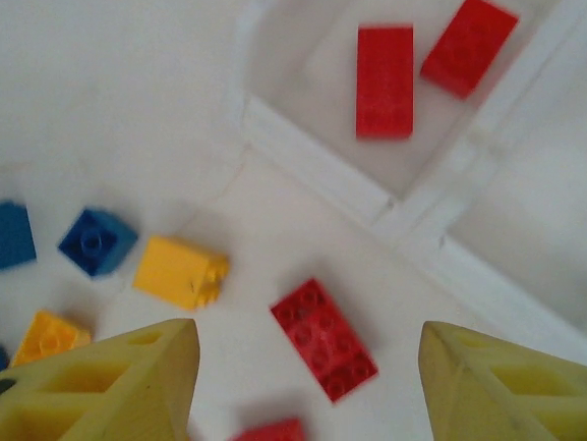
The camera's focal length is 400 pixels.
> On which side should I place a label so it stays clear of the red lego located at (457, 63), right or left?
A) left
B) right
A
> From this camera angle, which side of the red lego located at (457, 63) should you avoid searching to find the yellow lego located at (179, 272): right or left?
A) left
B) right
B
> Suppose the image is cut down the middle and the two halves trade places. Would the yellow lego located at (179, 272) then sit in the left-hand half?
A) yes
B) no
B
